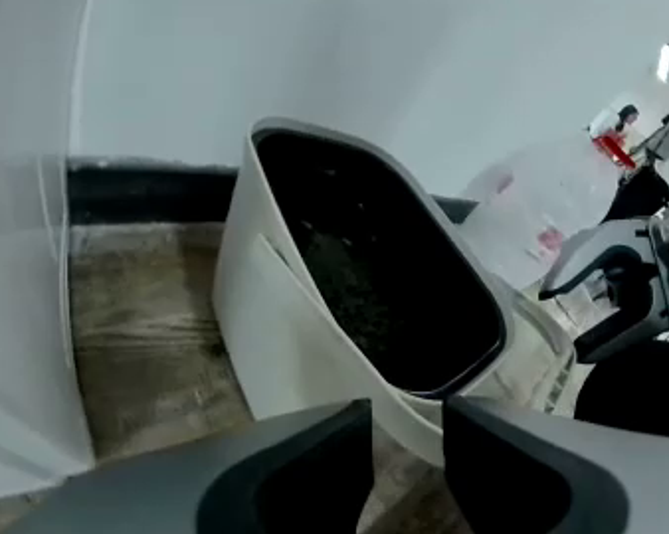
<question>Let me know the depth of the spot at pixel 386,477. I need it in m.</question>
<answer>0.321</answer>
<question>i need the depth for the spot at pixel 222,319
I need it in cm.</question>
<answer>33.6</answer>
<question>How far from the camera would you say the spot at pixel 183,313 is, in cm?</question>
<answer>35.4</answer>
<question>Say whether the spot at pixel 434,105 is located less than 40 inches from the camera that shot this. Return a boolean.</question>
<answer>true</answer>
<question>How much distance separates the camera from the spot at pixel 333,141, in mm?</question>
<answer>307</answer>
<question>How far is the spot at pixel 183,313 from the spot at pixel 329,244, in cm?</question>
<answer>19.6</answer>
